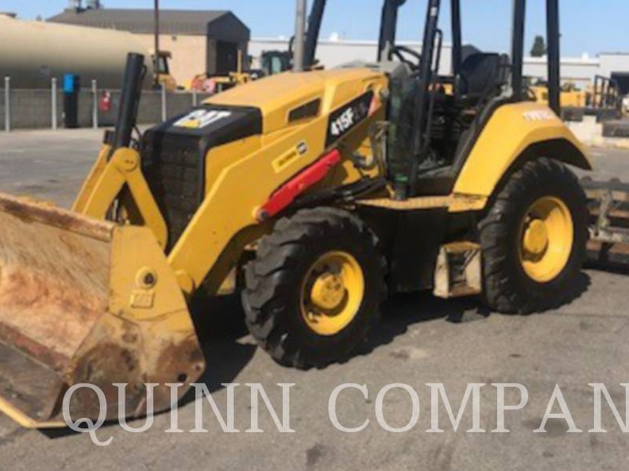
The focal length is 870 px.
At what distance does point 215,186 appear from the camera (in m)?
4.84

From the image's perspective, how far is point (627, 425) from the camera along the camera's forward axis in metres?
4.47

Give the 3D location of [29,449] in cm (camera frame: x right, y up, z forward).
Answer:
(-130, -98, 410)

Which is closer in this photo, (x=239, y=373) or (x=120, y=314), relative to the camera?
(x=120, y=314)

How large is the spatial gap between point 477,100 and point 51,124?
22.4 m

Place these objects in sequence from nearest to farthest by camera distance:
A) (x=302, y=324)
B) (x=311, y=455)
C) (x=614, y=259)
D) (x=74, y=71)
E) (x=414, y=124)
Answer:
(x=311, y=455)
(x=302, y=324)
(x=414, y=124)
(x=614, y=259)
(x=74, y=71)

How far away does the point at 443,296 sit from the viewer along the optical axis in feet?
19.4

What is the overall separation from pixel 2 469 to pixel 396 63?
3717mm

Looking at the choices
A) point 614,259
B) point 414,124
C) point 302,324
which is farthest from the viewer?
point 614,259

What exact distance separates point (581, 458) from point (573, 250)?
9.69 feet

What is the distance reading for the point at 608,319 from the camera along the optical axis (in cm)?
645

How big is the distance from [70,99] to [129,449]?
2484 cm

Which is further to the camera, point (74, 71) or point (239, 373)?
point (74, 71)

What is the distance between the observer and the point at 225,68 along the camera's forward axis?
165 ft

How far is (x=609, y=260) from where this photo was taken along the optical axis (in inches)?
309

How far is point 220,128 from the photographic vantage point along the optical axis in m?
5.00

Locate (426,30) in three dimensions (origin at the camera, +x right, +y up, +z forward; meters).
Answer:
(0.79, 1.46, 6.06)

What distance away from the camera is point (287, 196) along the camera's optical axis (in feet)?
17.0

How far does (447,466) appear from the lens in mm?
3992

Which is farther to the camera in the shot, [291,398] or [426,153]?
[426,153]

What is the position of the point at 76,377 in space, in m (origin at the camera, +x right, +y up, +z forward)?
(-1.09, -0.65, 4.09)

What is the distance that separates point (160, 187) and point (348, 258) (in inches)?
47.2

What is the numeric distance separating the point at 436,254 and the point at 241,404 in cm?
194
